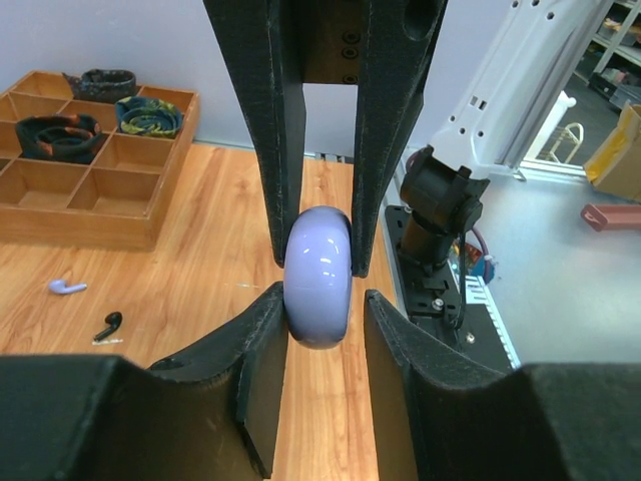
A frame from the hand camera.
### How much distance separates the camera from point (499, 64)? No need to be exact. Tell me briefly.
Estimated at 36cm.

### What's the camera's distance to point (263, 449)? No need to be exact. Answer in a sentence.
The depth is 8cm.

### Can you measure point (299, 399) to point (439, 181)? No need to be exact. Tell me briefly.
Estimated: 26cm.

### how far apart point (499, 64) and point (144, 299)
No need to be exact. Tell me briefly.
Roughly 42cm.

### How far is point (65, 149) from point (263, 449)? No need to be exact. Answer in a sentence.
That's roughly 51cm.

